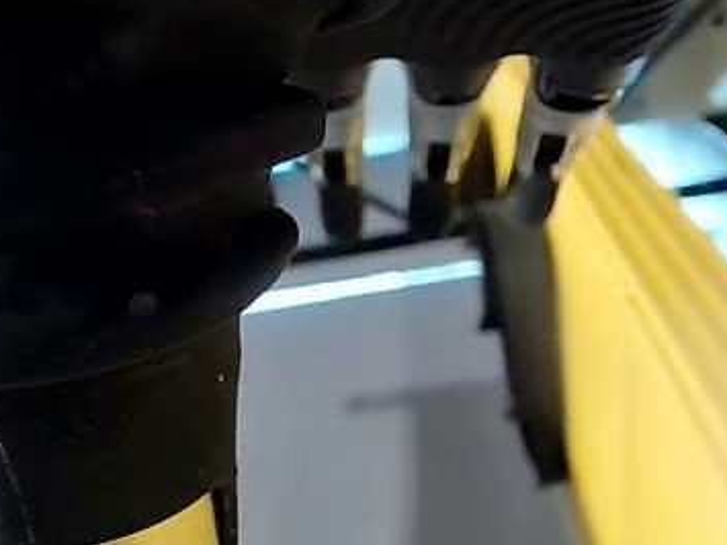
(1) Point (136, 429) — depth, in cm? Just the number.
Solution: 7.1
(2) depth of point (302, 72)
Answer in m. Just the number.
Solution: 0.107
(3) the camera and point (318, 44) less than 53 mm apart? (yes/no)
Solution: no
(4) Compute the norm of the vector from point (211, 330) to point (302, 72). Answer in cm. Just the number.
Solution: 5.6
